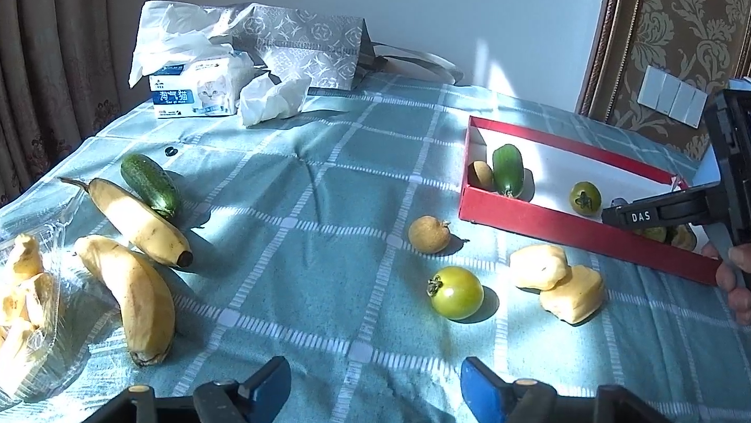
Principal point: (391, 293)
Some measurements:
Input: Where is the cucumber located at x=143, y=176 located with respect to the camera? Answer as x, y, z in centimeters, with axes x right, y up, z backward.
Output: (-21.2, 8.4, -30.4)
